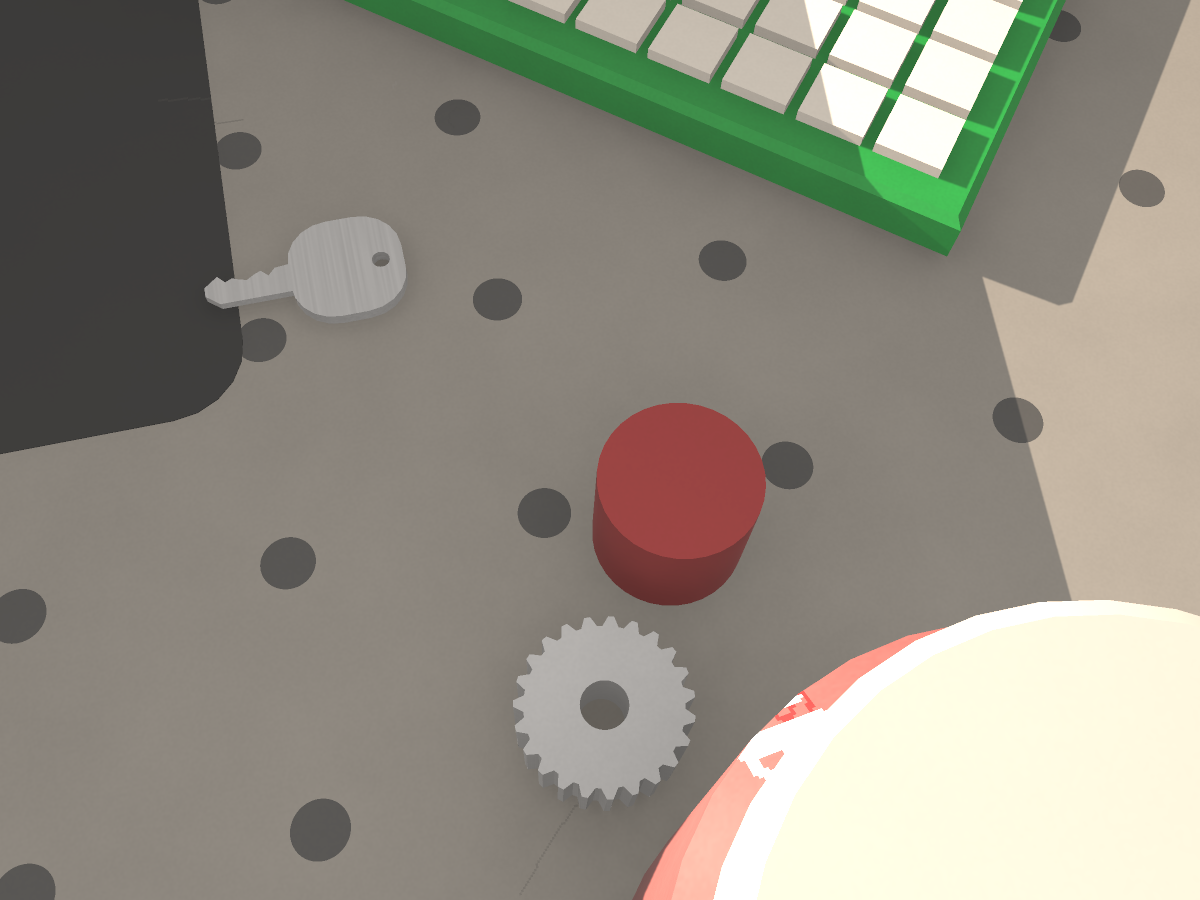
- The cap — how wide is it in reality? Use a full sentence.
- The true width of the cap is 3.0cm.
- What distance is the gear from the camera at? Use a full sentence.
- Measured from the camera, the gear is 21.1cm away.
- Looking at the picture, what's the actual width of the gear? Use a full sentence.
- To fit around the gear, the fingers should spread 3.1cm.
- How far from the key @ <329, 273> is the cap @ <675, 502>? Use a full sentence.
- Going straight from the cap @ <675, 502> to the key @ <329, 273> covers 10.0cm.
